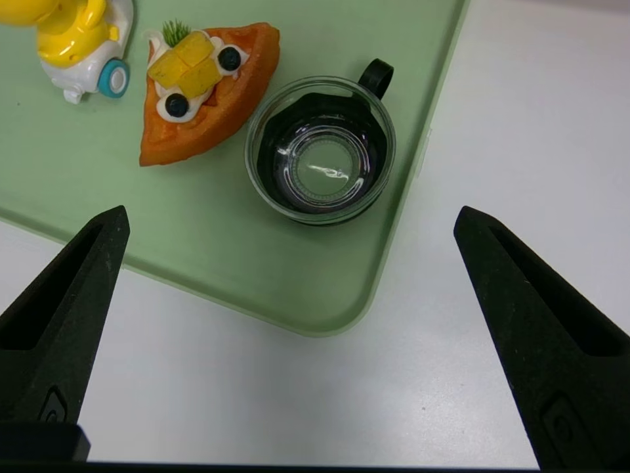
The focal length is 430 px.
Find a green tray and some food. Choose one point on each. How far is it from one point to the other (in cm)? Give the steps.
Green tray: pixel (27, 156), depth: about 32.1 cm
Food: pixel (210, 64), depth: about 23.4 cm
Gap in the image plane: about 15.2 cm
Depth gap = 32.1 - 23.4 = 8.7 cm
Total distance = sqrt(gap in the image plane^2 + depth gap^2) = sqrt(15.2^2 + 8.7^2) = 17.5 cm
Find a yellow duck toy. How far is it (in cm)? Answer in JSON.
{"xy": [82, 25], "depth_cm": 26.0}
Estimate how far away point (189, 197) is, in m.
0.288
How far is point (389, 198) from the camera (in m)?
0.257
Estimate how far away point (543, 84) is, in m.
0.242
